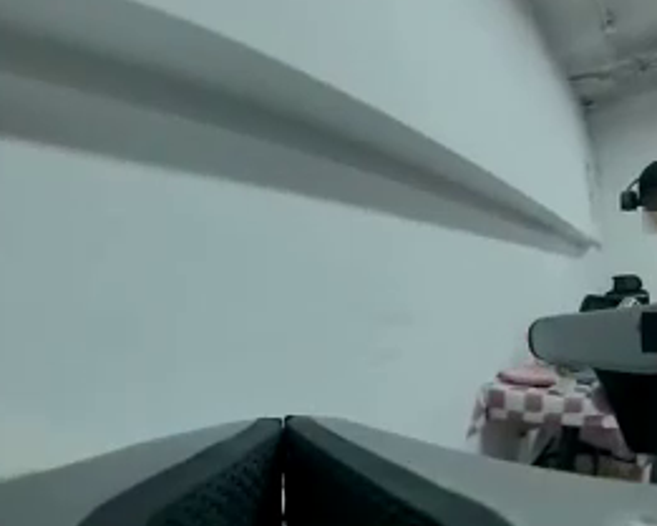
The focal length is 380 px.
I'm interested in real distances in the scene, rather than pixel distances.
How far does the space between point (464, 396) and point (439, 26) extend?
46.07 inches

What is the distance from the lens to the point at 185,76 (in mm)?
561

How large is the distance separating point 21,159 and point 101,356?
0.295m

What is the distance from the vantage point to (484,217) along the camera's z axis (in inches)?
55.47

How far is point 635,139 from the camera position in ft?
10.972

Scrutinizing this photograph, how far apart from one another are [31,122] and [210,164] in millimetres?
290

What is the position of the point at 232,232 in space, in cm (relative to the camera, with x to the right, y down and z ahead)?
(-16.5, -5.1, 64.0)

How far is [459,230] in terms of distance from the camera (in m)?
1.247

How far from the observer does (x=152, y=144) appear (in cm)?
54.1

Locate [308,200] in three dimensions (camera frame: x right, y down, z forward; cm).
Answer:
(-4.0, -12.9, 77.1)

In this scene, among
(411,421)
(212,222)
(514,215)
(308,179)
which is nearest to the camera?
(212,222)

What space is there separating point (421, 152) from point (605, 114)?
13.020 feet

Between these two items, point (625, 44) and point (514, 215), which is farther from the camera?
point (625, 44)

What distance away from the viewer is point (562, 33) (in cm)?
261.8

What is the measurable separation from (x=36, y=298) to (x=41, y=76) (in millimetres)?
317

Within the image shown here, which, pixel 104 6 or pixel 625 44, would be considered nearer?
pixel 104 6

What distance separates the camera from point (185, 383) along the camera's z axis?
22.05 inches

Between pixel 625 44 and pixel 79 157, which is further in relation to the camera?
pixel 625 44

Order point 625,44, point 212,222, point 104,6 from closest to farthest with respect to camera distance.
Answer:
point 104,6, point 212,222, point 625,44

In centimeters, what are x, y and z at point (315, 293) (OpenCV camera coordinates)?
(-2.5, 6.2, 77.0)

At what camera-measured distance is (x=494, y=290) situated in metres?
1.435

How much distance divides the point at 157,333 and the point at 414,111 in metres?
0.724

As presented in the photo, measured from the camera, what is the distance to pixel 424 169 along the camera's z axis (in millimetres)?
1088
